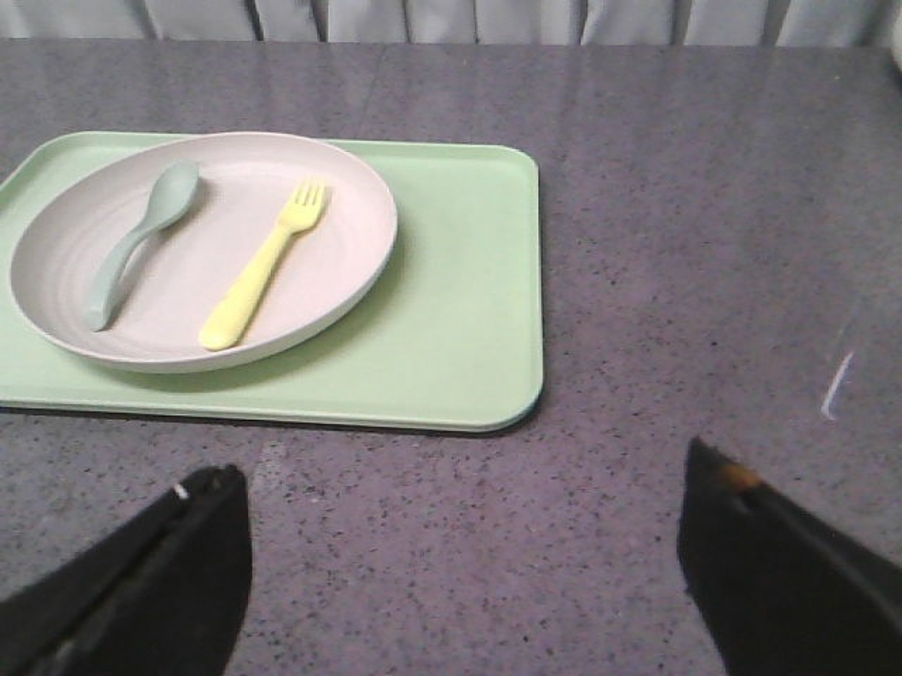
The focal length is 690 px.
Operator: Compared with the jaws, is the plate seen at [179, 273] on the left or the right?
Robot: Going by the photo, left.
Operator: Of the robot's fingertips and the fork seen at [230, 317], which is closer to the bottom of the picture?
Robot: The robot's fingertips are closer to the bottom edge than the fork seen at [230, 317].
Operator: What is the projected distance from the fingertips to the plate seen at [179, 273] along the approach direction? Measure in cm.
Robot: Still 31.7 centimeters.
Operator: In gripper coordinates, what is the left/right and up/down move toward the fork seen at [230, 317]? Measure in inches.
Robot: To line the gripper up with the fork seen at [230, 317] in its own frame, it should move 5.0 inches left and 2.5 inches down.
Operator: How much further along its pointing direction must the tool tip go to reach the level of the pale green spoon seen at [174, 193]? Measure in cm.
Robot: Close to 37.8 centimeters.
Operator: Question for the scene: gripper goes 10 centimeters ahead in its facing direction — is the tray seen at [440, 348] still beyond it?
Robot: Yes.
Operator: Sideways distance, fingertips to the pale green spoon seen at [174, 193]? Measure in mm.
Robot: Roughly 192 millimeters left for the pale green spoon seen at [174, 193].
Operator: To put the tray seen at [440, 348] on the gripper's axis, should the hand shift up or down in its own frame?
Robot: In the gripper's frame, pointing straight at the tray seen at [440, 348] requires the gripper to move down.
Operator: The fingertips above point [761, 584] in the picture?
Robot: Yes.
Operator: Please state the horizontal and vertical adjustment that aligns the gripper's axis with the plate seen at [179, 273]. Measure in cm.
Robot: The alignment correction needed for the plate seen at [179, 273] in the tool frame is 17.1 centimeters left and 5.3 centimeters down.
